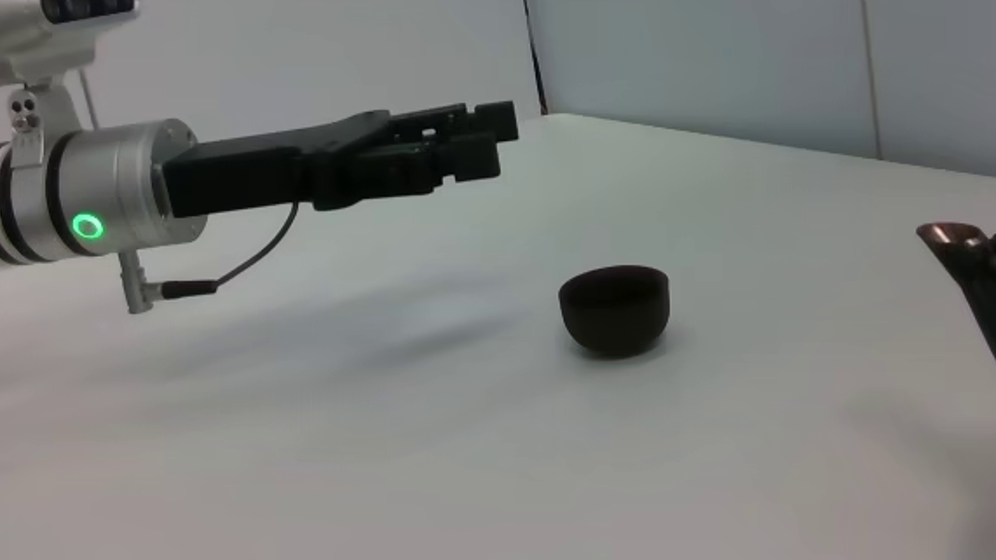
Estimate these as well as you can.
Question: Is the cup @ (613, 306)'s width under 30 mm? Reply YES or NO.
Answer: NO

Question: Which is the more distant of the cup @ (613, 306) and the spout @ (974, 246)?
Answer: The cup sits farther back.

